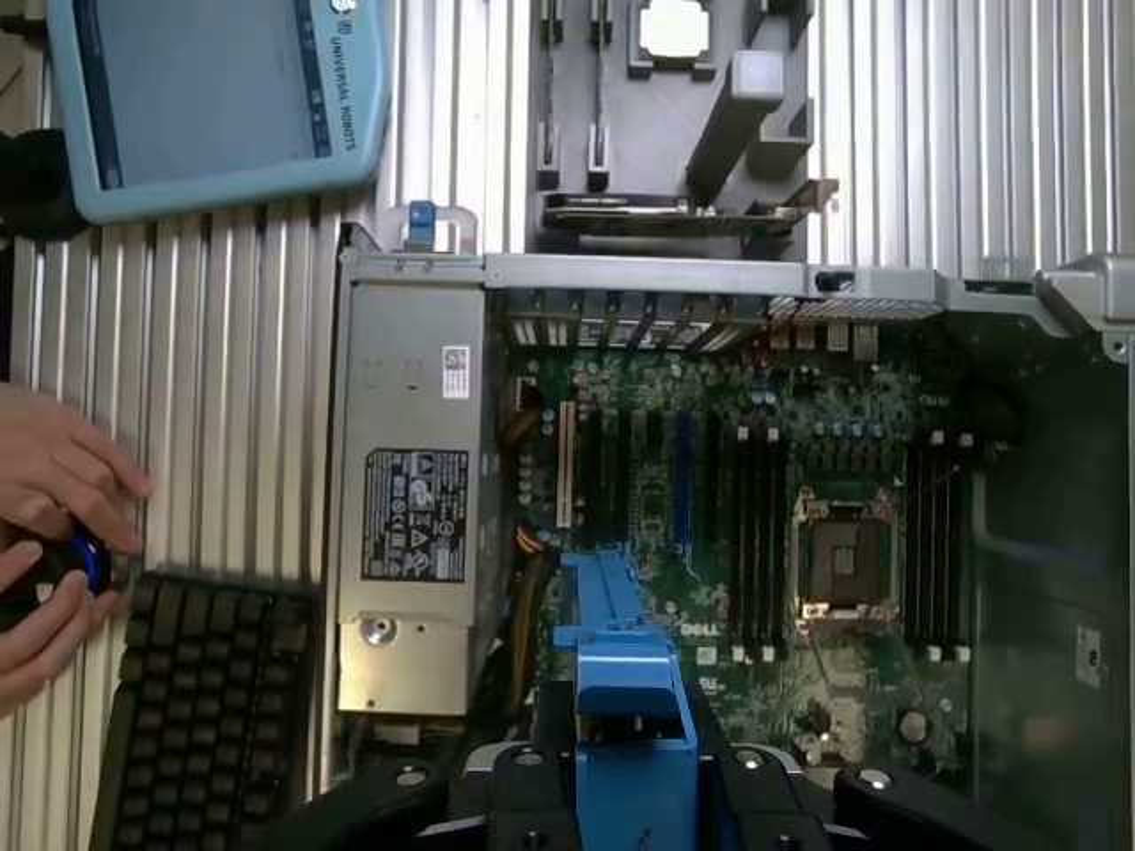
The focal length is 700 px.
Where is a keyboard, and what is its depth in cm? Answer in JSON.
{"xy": [203, 754], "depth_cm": 45.7}
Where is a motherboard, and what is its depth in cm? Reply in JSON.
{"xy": [777, 479], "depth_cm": 48.6}
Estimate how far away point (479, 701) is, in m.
0.410
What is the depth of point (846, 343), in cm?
46.7
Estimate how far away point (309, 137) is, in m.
0.481
